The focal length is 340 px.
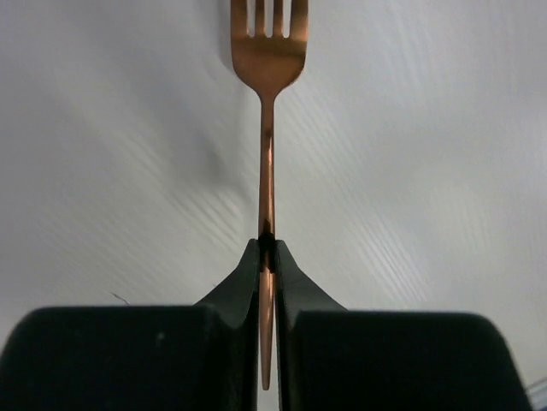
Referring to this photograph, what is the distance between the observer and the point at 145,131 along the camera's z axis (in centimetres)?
14.6

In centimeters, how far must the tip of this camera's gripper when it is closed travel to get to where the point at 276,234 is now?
3.9

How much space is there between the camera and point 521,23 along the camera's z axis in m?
0.157

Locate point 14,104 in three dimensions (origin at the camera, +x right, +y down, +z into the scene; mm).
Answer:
(-103, -41, 131)

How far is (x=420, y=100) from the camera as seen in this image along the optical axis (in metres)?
0.166

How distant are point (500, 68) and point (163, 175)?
17.4 centimetres

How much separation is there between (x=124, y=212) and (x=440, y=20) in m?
0.171

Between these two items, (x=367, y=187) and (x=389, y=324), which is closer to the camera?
(x=389, y=324)

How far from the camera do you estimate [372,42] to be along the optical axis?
14.7 centimetres

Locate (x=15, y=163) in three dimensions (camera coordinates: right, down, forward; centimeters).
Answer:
(-11.1, -1.9, 14.2)

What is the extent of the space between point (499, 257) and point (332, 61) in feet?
0.638

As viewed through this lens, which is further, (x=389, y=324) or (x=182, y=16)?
(x=182, y=16)

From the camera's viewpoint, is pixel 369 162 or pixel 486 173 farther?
pixel 486 173

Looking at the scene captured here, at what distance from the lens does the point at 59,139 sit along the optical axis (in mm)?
141

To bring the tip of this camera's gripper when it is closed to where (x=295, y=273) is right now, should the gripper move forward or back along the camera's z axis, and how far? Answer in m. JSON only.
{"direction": "back", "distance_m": 0.045}

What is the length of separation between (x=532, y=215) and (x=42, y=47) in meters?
0.290

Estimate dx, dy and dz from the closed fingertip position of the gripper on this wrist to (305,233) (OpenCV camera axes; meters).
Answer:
(0.021, -0.003, 0.043)

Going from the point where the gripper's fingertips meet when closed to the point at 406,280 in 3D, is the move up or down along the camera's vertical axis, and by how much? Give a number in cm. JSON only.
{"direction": "down", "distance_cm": 3.2}

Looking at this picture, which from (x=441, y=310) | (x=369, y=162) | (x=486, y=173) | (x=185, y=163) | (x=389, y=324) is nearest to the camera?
(x=389, y=324)

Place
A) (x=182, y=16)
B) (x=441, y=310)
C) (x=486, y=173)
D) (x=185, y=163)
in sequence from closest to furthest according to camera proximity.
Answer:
(x=182, y=16), (x=185, y=163), (x=486, y=173), (x=441, y=310)

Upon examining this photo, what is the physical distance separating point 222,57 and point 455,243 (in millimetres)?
187

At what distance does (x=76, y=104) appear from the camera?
0.135 m

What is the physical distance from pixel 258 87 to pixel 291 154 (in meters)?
0.048

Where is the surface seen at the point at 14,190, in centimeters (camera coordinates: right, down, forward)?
(-11.5, -0.7, 14.7)

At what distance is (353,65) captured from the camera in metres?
0.151

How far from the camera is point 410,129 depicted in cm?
17.3

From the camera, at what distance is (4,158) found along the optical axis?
5.51 inches
